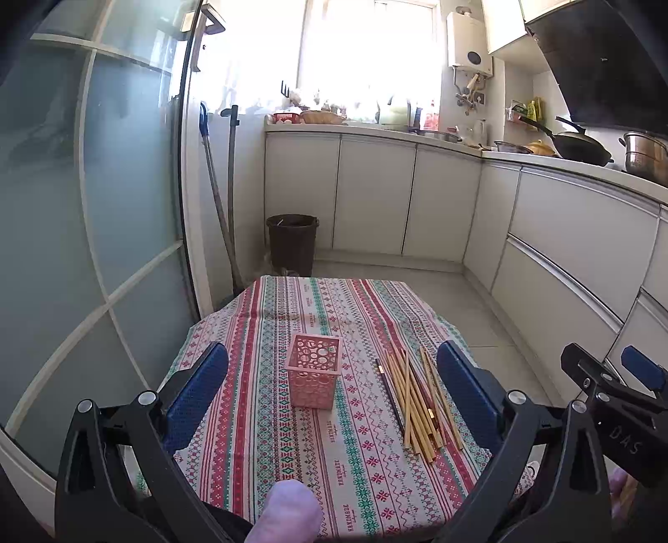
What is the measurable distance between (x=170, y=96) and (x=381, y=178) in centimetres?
111.0

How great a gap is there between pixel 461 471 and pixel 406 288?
0.557 metres

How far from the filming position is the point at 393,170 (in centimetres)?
125.0

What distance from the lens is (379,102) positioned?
1.556 metres

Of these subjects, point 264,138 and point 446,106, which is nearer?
point 264,138

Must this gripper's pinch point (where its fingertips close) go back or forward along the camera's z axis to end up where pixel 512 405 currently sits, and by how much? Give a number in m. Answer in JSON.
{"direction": "back", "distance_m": 0.072}

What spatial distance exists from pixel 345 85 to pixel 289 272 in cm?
148.6

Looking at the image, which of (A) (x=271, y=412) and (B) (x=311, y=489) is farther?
(A) (x=271, y=412)

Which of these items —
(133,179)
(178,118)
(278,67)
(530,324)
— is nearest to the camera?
(133,179)

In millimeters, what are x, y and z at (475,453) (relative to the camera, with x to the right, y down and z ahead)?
(218, 278, 278)

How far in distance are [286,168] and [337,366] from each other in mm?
1196

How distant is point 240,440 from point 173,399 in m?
0.315

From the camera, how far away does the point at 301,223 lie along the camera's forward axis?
1354 millimetres

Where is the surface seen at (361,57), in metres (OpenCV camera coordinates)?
(0.210, -1.643, 1.453)

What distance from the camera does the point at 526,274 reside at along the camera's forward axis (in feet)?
2.716

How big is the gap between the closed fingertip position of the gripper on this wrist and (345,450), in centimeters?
27.8

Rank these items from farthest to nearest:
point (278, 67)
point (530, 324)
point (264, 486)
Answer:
point (278, 67), point (530, 324), point (264, 486)

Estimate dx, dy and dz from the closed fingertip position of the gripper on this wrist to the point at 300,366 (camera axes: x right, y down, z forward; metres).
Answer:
(-0.056, 0.123, 0.283)

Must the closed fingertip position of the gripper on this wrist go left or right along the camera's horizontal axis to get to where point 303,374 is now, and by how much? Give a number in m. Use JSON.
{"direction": "left", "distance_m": 0.040}

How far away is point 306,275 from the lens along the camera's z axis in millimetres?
1304

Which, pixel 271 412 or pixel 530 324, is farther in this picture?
pixel 530 324

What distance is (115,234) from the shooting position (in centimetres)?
28.2

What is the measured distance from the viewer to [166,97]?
1.055 ft

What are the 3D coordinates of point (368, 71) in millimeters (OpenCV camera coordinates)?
(258, -1519, 1498)

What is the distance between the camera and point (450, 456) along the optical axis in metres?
0.282

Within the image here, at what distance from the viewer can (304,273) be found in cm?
127.4

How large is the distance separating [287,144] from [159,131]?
0.976 metres
